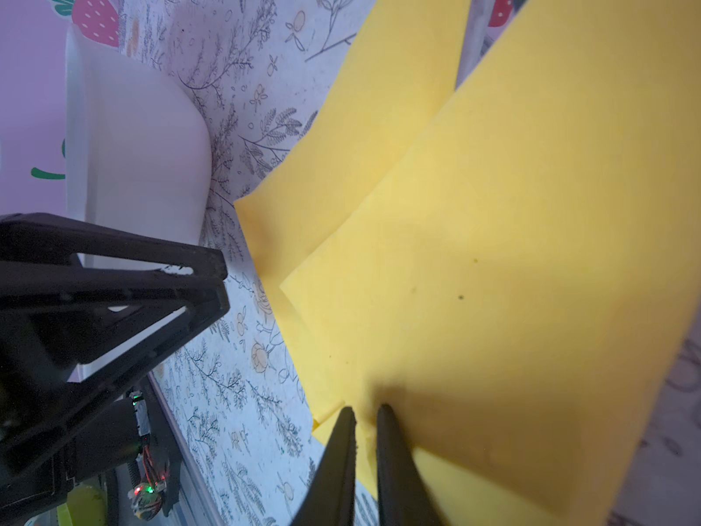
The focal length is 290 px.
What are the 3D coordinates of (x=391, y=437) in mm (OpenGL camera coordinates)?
(11, -43, -79)

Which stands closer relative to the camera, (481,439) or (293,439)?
(481,439)

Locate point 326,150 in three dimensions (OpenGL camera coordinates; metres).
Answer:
(-0.010, 0.044, -0.121)

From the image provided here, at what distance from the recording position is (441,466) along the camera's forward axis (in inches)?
3.29

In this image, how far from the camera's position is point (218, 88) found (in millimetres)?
198

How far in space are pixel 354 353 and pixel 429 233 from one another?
0.166 feet

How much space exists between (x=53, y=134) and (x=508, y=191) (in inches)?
25.44

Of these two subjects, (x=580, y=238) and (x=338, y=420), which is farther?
(x=338, y=420)

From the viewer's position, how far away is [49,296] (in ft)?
0.316

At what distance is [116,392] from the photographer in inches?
4.44

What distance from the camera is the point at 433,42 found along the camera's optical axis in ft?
0.277

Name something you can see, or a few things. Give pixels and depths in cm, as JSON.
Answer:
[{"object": "napkin", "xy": [519, 228], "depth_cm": 6.7}, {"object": "white tray", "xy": [132, 150], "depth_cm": 16.8}]

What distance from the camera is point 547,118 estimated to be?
0.062m

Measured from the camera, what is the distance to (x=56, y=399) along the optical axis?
0.354 feet

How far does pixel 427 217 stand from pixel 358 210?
0.030 metres

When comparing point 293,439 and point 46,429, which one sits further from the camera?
point 293,439

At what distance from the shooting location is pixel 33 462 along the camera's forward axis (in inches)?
4.02

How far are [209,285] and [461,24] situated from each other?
0.120 m
